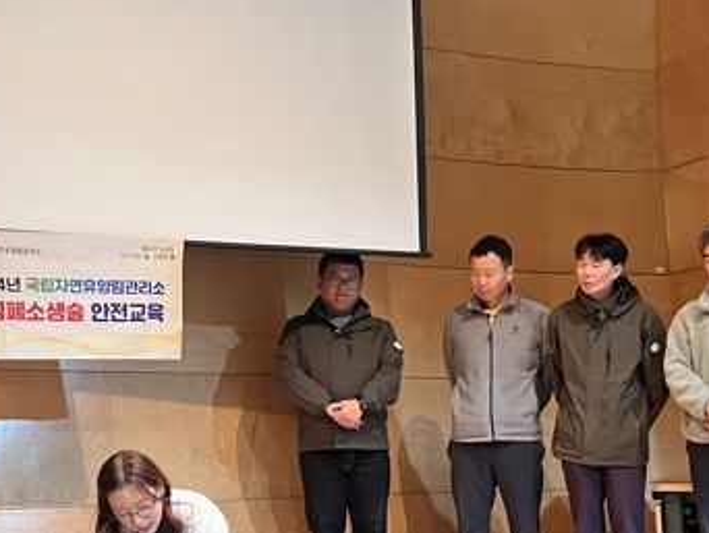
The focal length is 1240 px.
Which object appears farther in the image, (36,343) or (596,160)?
(596,160)

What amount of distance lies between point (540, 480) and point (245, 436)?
1.10 m

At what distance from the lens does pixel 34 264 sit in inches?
155

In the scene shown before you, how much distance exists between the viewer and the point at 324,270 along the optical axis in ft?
15.0

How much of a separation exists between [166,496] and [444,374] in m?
2.58

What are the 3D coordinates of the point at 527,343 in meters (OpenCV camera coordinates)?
(0.62, 0.28, 4.64)

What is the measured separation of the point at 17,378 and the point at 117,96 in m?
1.04

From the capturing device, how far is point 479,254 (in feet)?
15.2

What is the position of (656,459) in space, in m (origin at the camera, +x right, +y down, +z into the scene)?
(1.35, 0.88, 5.78)

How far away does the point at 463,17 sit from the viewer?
219 inches

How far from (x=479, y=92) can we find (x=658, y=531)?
201 cm

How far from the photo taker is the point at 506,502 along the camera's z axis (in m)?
4.62

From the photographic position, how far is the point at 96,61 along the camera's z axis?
13.5 ft

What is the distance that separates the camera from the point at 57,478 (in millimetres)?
4278

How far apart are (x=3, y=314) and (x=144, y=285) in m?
0.50

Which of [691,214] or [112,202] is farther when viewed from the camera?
[691,214]

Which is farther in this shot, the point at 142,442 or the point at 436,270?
the point at 436,270

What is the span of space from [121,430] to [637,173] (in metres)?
2.81

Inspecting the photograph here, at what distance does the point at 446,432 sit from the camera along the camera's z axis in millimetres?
5208

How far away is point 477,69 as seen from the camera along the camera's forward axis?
5.57 meters

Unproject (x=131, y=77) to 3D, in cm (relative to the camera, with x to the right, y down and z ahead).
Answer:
(-75, -64, 417)
